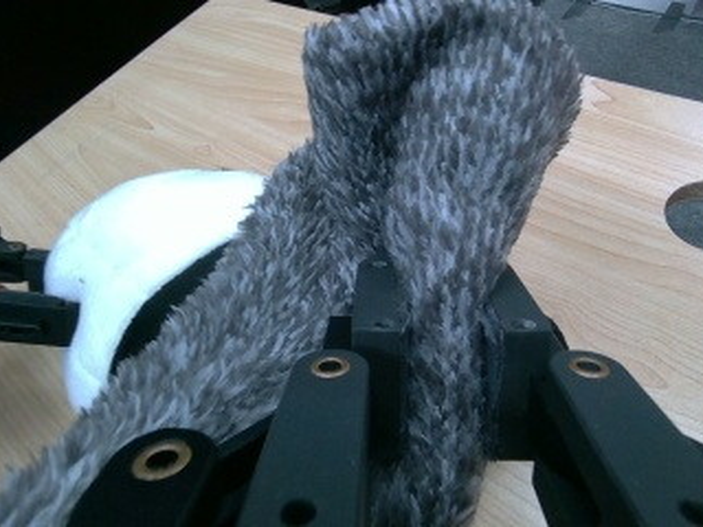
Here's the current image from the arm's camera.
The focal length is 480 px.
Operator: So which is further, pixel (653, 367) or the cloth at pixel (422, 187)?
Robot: pixel (653, 367)
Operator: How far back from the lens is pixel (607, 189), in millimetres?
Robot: approx. 273 mm
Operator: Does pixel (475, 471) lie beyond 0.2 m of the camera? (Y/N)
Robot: N
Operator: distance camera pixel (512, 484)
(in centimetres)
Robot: approx. 21 cm
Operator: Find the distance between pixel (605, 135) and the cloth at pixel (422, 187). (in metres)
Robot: approx. 0.26 m
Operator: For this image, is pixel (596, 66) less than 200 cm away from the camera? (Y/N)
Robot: Y
